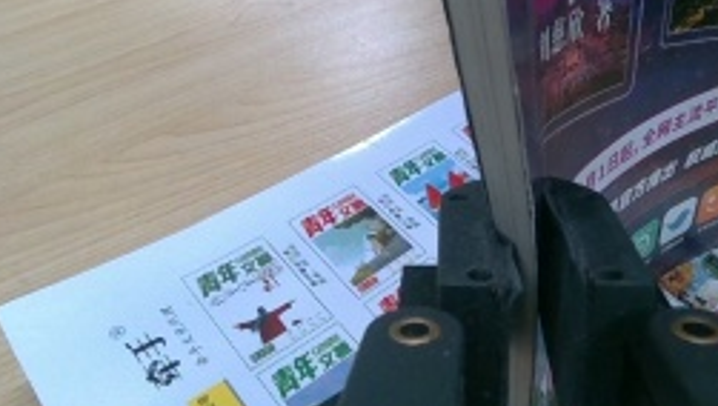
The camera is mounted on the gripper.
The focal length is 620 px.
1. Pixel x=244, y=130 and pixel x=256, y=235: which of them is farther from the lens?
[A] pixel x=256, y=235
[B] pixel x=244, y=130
B
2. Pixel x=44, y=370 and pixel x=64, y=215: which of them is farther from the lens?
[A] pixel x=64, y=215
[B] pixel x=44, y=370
A
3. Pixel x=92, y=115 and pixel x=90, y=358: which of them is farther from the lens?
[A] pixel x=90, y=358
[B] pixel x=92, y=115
B
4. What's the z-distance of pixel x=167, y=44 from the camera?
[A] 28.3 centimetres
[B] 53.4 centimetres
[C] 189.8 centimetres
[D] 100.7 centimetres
A
